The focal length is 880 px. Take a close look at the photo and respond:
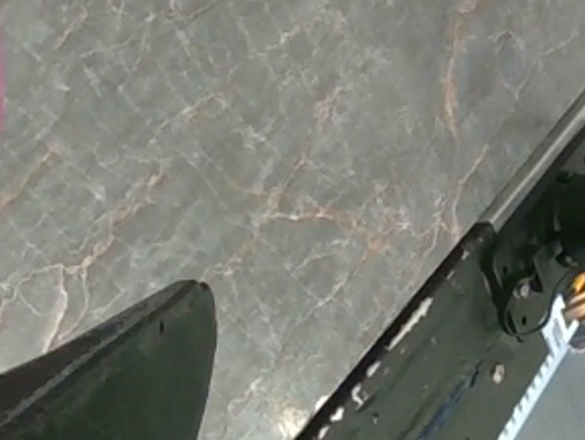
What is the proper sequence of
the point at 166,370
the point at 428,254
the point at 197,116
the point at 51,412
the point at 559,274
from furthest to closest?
the point at 559,274 > the point at 428,254 > the point at 197,116 > the point at 166,370 > the point at 51,412

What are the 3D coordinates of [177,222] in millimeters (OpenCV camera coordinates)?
(-46, 0, 381)

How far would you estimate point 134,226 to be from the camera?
36.6cm

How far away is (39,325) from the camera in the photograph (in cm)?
33.8

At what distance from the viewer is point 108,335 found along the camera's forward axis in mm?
118

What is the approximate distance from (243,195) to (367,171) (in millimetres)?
86

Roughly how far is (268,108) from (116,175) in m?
0.087

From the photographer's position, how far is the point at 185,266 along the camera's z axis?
38.3 cm

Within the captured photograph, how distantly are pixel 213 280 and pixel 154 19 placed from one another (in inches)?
4.42

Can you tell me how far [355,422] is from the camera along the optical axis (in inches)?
17.84

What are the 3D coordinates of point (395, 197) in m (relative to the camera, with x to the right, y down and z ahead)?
(0.058, -0.012, 0.481)

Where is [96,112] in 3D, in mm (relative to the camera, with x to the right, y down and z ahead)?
(-73, -42, 356)

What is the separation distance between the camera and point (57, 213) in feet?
1.127

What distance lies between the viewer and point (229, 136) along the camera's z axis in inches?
15.75

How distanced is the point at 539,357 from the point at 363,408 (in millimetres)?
179

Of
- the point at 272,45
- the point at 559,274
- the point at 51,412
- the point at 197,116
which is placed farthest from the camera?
the point at 559,274

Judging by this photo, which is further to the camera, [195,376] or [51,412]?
[195,376]

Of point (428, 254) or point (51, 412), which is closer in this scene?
point (51, 412)

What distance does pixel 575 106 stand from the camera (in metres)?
0.640

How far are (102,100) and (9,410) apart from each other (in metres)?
0.273

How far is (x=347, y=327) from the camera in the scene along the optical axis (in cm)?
45.2

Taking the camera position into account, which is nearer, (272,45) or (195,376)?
(195,376)

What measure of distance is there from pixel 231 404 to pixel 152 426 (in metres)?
0.280
